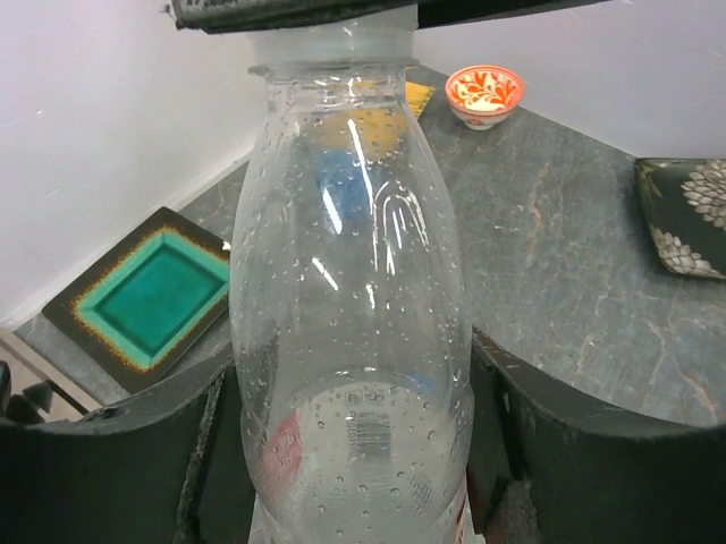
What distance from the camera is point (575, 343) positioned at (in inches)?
19.28

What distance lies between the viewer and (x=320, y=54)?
0.252 feet

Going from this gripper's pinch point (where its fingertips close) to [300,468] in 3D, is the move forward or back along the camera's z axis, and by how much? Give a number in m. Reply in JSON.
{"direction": "back", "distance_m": 0.062}

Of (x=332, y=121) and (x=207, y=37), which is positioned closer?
(x=332, y=121)

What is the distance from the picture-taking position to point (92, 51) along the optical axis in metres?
0.498

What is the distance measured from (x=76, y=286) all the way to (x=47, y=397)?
142mm

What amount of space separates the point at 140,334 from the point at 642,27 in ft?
2.448

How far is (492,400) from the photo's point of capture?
0.338ft

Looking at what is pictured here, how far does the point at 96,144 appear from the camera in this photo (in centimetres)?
55.3

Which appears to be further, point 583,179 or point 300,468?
point 583,179

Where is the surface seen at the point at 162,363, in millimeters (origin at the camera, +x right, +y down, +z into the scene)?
(-237, 103, 505)

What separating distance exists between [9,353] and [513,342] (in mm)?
608

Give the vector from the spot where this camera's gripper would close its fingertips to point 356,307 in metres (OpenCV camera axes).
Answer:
(-0.001, -0.012, -0.068)

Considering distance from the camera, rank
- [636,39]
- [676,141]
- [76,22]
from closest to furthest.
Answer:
[76,22] → [636,39] → [676,141]

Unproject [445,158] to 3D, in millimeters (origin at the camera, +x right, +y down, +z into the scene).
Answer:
(113, -174, 666)

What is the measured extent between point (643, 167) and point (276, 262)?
65.2cm

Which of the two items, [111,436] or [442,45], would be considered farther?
[442,45]

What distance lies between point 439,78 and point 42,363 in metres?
0.730

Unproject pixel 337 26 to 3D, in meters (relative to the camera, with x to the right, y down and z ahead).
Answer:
(-0.006, -0.043, 0.076)

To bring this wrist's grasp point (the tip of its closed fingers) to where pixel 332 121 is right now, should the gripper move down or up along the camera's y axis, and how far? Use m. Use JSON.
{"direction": "up", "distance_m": 0.046}

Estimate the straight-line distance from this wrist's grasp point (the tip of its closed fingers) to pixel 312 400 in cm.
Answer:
6.6

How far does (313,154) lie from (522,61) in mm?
764

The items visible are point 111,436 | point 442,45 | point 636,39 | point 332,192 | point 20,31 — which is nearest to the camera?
point 111,436

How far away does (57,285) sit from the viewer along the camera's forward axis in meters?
0.600

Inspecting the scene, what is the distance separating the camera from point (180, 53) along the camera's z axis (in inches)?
22.56

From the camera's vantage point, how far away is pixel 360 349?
0.083 meters

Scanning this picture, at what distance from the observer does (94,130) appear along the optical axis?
54.3 cm
